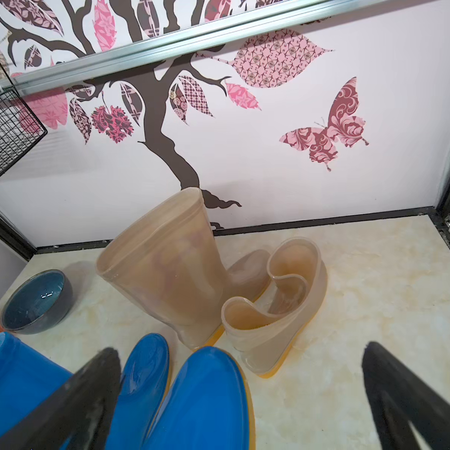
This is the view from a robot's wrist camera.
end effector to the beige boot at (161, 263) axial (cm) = 22.3
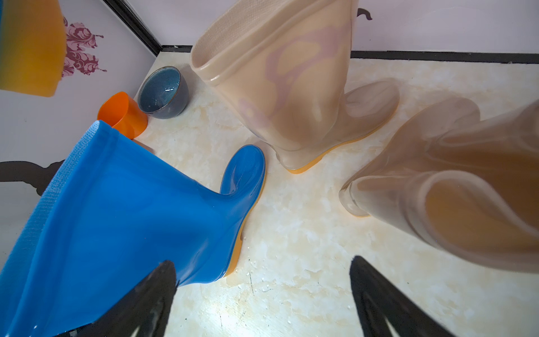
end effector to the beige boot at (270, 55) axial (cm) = 12.8
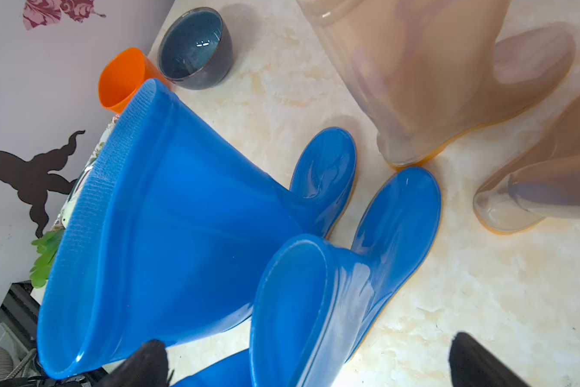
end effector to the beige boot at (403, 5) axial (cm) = 15.1
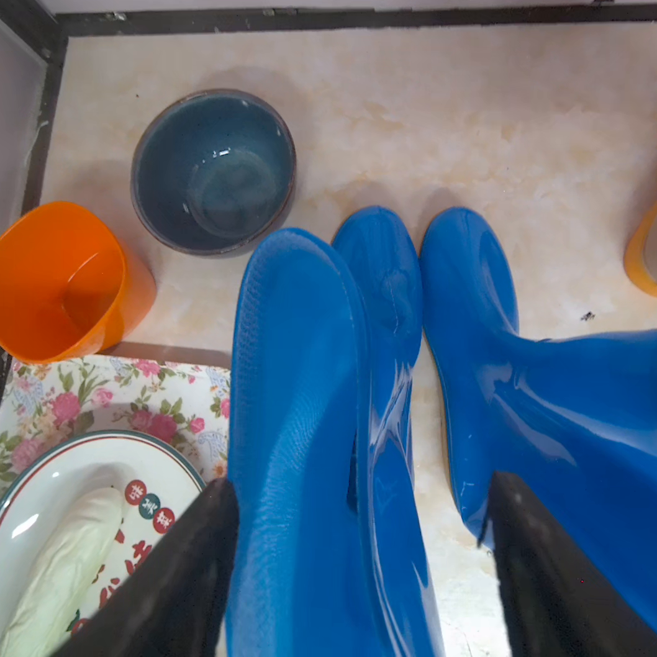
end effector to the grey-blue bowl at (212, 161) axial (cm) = 33.9
